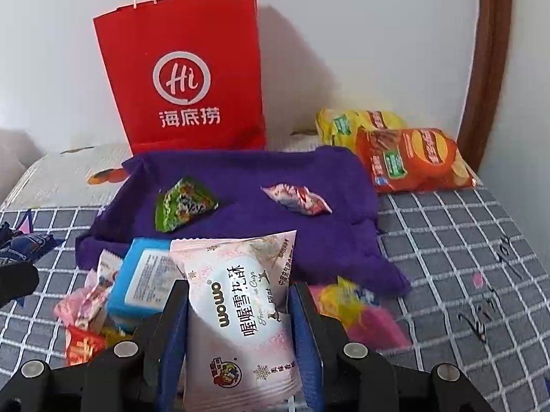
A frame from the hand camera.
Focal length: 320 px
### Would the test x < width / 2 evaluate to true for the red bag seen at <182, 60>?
yes

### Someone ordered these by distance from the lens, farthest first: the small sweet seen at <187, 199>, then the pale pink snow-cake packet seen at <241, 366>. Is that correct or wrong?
correct

